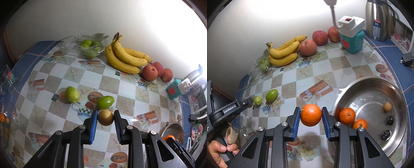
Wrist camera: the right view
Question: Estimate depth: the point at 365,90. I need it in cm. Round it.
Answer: 18 cm.

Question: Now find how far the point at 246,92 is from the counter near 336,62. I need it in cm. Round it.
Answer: 54 cm.

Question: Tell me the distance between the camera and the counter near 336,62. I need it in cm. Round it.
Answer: 26 cm.

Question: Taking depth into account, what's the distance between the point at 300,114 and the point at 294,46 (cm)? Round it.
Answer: 29 cm.

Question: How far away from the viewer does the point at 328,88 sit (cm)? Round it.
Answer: 23 cm.

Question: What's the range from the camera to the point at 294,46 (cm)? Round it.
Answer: 30 cm.

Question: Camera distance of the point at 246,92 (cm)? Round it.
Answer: 40 cm.

